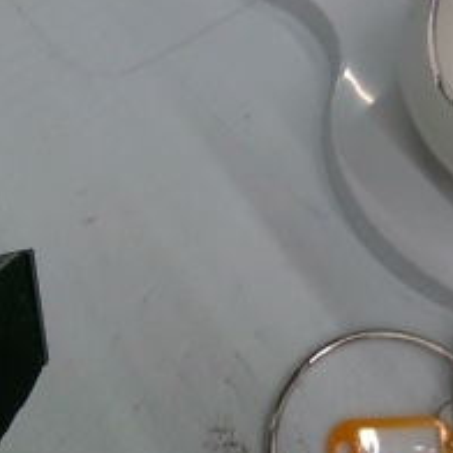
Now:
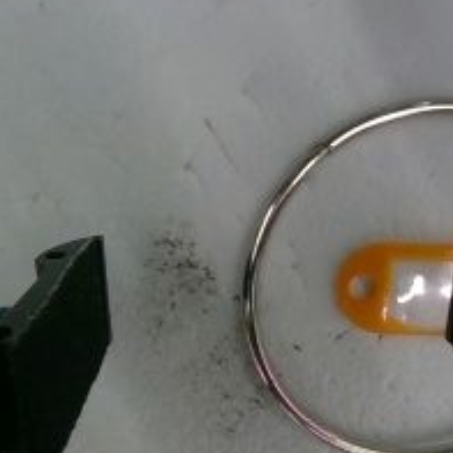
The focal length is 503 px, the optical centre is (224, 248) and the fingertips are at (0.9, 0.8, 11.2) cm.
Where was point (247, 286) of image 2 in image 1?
out of view
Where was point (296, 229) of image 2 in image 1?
[297, 416]
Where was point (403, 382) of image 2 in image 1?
out of view
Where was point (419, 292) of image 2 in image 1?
[383, 451]
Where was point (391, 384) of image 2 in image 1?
out of view
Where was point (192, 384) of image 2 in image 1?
out of view
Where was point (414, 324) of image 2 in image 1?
out of view
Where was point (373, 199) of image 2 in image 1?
[341, 393]
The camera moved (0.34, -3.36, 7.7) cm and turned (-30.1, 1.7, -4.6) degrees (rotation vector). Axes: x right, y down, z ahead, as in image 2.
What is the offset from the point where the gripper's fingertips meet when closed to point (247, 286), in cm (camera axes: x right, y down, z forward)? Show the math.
Same point in image 1: out of view, so can't triangulate
Estimated depth ~ 11.7 cm
Right of the camera = (x - centre x) * depth / focal length = (247 - 224) * 11.7 / 503 = 0.5 cm
Down from the camera = (y - centre y) * depth / focal length = (286 - 248) * 11.7 / 503 = 0.9 cm
Offset = (right, down, depth) - fingertips = (0.5, 0.9, 11.7) - (0.9, 0.8, 11.2) = (-0.4, 0.1, 0.5) cm
Is that point where the fingertips would close? yes
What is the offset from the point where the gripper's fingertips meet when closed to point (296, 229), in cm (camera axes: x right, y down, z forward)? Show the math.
Same point in image 1: (297, 416)
Lens distortion: small
Without the rotation = (297, 416) rotated by (30.1, -1.7, 4.6) degrees = (277, 149)
Parallax in y = 149 - 229 = -80 px
Pixels from centre = 149 - 248 = -99 px
Depth = (focal length * move down - pixels from centre * move ahead) / parallax = (503 * (-3.36) - (-99) * 7.7) / (-80) = (-1690.08 - (-762.3)) / (-80) = -927.78 / (-80) = 11.6 cm
Right of the camera = (x - centre x) * depth / focal length = (296 - 224) * 11.6 / 503 = 1.7 cm
Down from the camera = (y - centre y) * depth / focal length = (229 - 248) * 11.6 / 503 = -0.4 cm
Offset = (right, down, depth) - fingertips = (1.7, -0.4, 11.6) - (0.9, 0.8, 11.2) = (0.8, -1.2, 0.4) cm
Is that point where the fingertips would close? maybe
